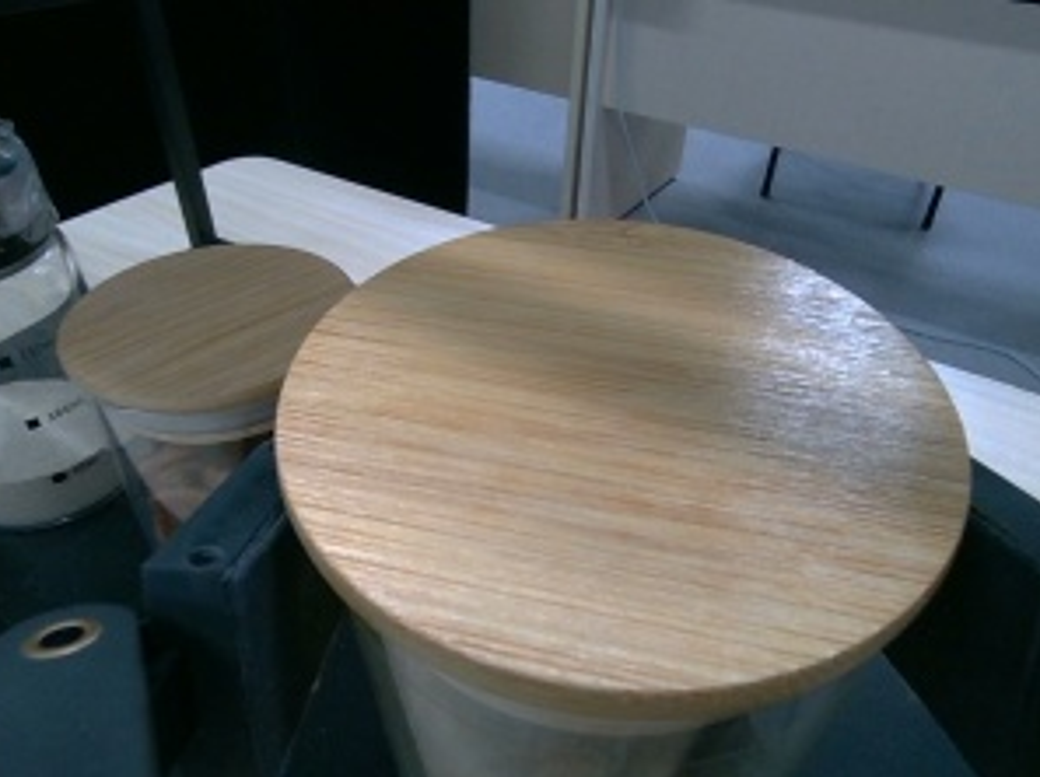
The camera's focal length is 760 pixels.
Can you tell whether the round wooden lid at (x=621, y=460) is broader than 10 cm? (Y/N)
N
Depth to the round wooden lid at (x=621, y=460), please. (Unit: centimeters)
6.1
